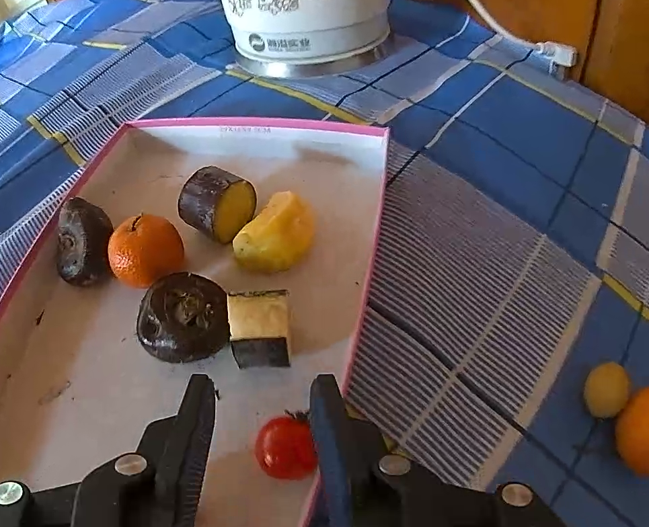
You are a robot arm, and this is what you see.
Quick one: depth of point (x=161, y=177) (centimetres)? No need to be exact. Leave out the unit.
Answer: 26
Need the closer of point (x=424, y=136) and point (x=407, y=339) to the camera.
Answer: point (x=407, y=339)
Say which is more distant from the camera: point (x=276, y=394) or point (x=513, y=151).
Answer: point (x=513, y=151)
